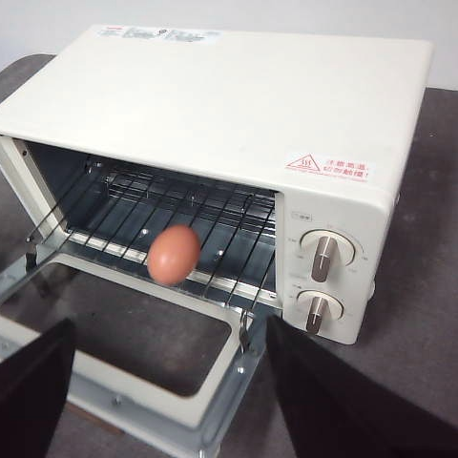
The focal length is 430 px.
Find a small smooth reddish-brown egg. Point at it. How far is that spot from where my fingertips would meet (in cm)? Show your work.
Where the fingertips would meet: pixel (173, 331), depth ~ 12.3 cm
Small smooth reddish-brown egg: pixel (174, 253), depth ~ 37.8 cm
Forward = object depth - fingertip depth = 37.8 - 12.3 = 25.5 cm
Right of the fingertips ~ 0.3 cm
Down from the fingertips ~ -0.7 cm
Total distance = sqrt(forward**2 + right**2 + down**2) = sqrt(25.5**2 + 0.3**2 + (-0.7)**2) = 25.5 cm
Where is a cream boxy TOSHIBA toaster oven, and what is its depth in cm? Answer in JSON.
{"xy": [264, 142], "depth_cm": 31.0}
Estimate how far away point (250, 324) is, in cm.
43.5
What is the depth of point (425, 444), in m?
0.065
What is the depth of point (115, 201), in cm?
57.1
